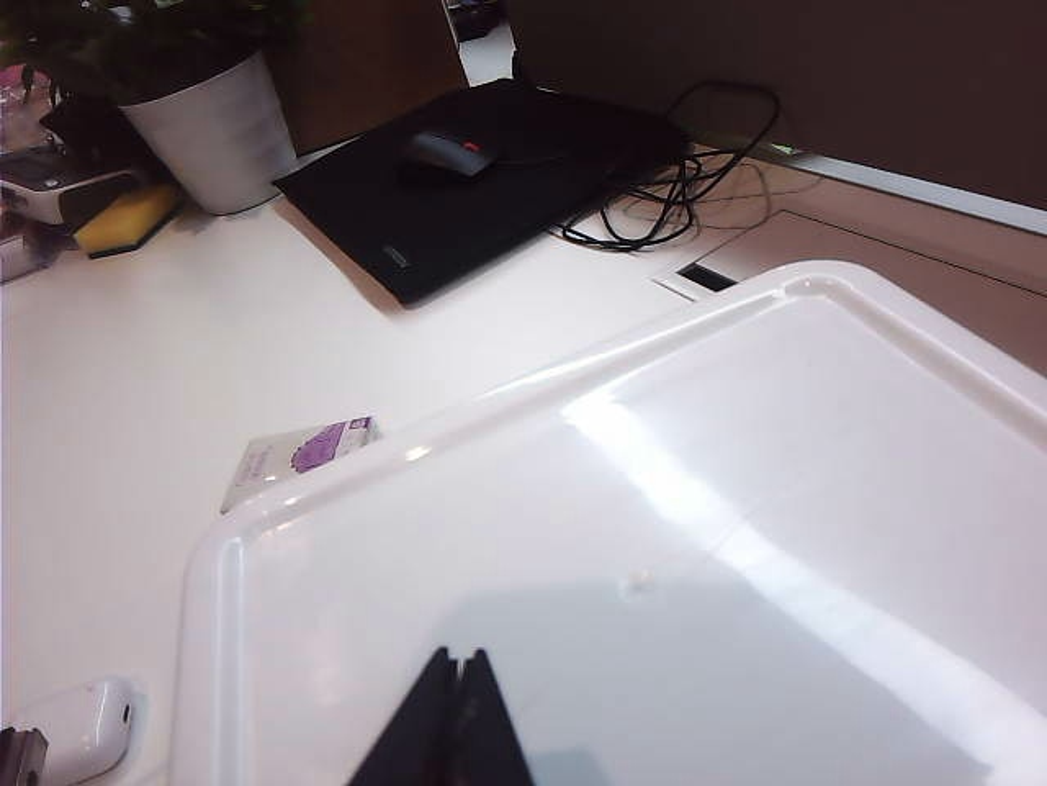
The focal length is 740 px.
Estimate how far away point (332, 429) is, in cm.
41.0
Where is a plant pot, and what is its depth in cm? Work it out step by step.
Pixel: (220, 135)
Edges: (193, 85), (242, 209)
Size in pixels = √((242 − 193)² + (209 − 85)²) = 133 px
Actual size ≈ 13.1 cm
Depth = focal length × actual size ÷ size in pixels = 740 × 13.1 ÷ 133 = 72.9 cm
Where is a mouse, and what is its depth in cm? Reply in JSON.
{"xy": [434, 154], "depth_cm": 64.9}
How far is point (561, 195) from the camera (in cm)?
57.9
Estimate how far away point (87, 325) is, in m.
0.686
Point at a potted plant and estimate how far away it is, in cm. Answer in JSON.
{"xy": [180, 64], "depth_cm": 71.9}
